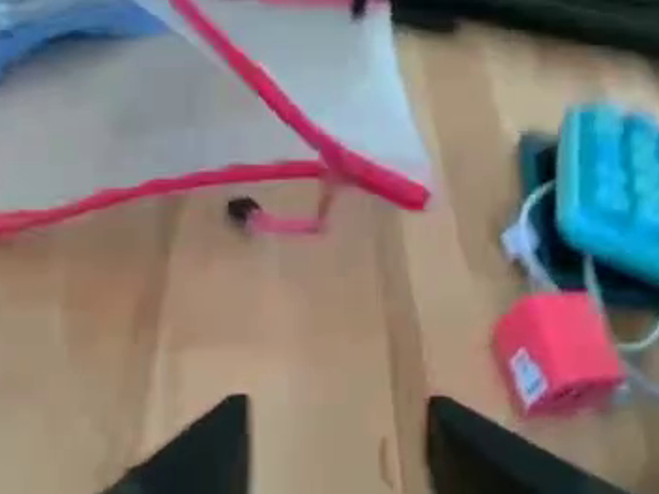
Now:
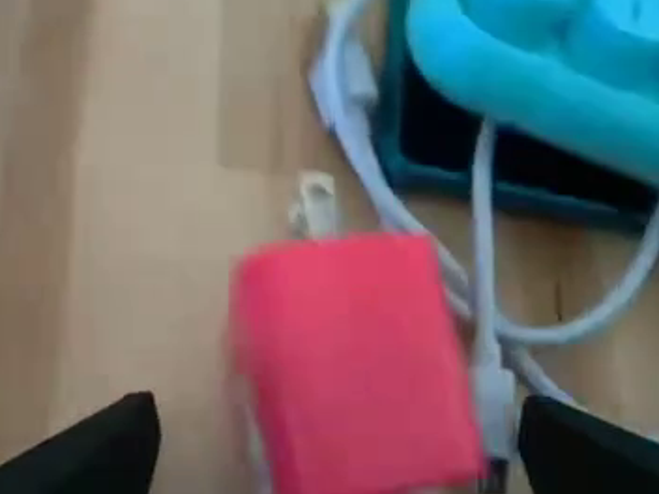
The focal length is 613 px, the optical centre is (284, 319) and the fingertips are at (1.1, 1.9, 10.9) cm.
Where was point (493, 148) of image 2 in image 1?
[593, 267]
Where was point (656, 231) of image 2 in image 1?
out of view
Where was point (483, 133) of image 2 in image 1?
[587, 262]
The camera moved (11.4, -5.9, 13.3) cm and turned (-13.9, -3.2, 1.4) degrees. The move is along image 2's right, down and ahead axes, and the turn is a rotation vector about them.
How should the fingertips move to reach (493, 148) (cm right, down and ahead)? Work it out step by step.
Same point in image 1: (593, 267)
Lens distortion: small
With the camera's turn undone = (593, 267) rotated by (13.9, 3.2, -1.4) degrees = (653, 98)
Shift in x = 653 - 493 = 160 px
Pixels from centre = 653 - 284 = 369 px
Depth = (focal length * move right - pixels from centre * move ahead) / shift = (613 * 11.4 - 369 * 13.3) / 160 = (6988.2 - 4907.7) / 160 = 2080.5 / 160 = 13.0 cm
Right of the camera = (x - centre x) * depth / focal length = (493 - 284) * 13.0 / 613 = 4.4 cm
Down from the camera = (y - centre y) * depth / focal length = (148 - 319) * 13.0 / 613 = -3.6 cm
From the fingertips = (right, down, depth) - fingertips = (4.4, -3.6, 13.0) - (1.1, 1.9, 10.9) = (3.3, -5.5, 2.1) cm
Would closing now pinch that exact spot? no
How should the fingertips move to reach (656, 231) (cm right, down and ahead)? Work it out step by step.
Same point in image 1: out of view, so can't triangulate
Depth ≈ 13.1 cm
Right of the camera = (x - centre x) * depth / focal length = (656 - 284) * 13.1 / 613 = 7.9 cm
Down from the camera = (y - centre y) * depth / focal length = (231 - 319) * 13.1 / 613 = -1.9 cm
From the fingertips = (right, down, depth) - fingertips = (7.9, -1.9, 13.1) - (1.1, 1.9, 10.9) = (6.8, -3.8, 2.2) cm
Would closing now pinch that exact spot? no
